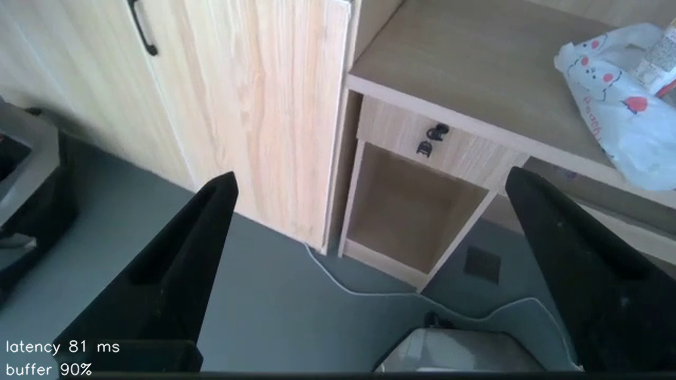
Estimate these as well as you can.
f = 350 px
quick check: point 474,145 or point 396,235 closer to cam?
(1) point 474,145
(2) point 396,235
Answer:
(1) point 474,145
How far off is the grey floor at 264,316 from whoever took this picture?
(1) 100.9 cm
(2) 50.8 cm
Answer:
(1) 100.9 cm
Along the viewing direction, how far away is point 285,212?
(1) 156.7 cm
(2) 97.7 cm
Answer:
(2) 97.7 cm
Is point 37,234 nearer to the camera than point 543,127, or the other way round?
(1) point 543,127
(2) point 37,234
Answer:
(1) point 543,127
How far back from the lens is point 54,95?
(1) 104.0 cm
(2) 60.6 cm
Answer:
(1) 104.0 cm
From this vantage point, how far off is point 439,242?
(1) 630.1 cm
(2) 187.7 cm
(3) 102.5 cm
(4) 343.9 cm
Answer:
(3) 102.5 cm
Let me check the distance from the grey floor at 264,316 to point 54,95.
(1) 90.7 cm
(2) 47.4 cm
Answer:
(1) 90.7 cm
